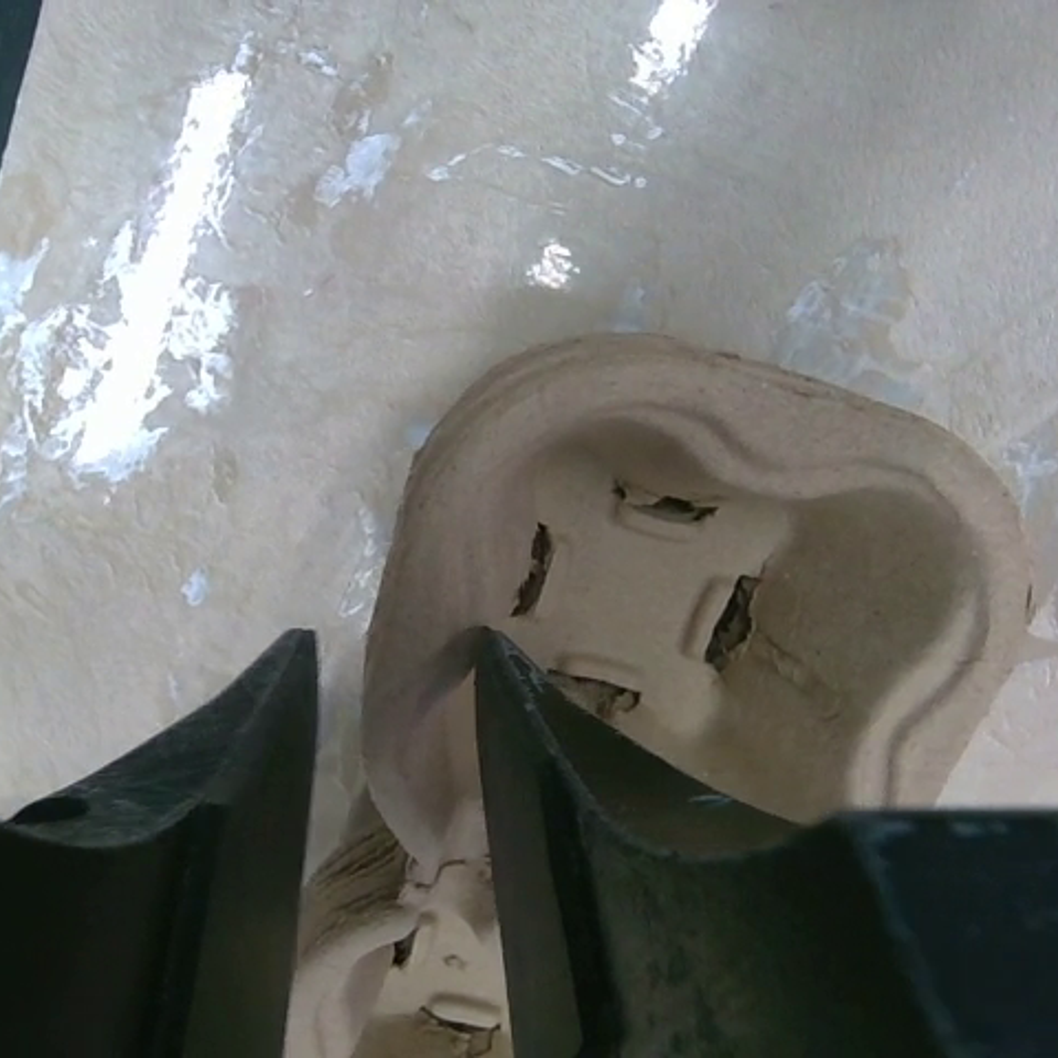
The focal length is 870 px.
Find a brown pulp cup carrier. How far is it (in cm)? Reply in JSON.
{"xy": [754, 563], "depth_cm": 17.8}
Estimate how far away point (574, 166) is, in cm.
18.5
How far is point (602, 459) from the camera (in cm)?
17.0
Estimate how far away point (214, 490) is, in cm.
21.1
